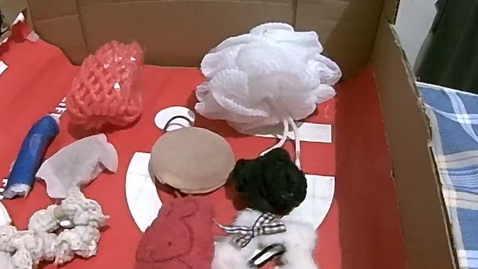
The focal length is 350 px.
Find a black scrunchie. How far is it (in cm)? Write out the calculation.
Location: (270, 183)
Edge pixels: (255, 159), (289, 212)
Span in the image = √((289 − 255)² + (212 − 159)²) = 63 px
Real span ≈ 3.5 cm
Depth = focal length × real span ÷ span in the image = 350 × 3.5 ÷ 63 = 19.4 cm
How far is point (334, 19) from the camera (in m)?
0.259
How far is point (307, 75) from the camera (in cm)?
21.2
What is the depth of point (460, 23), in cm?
90.1
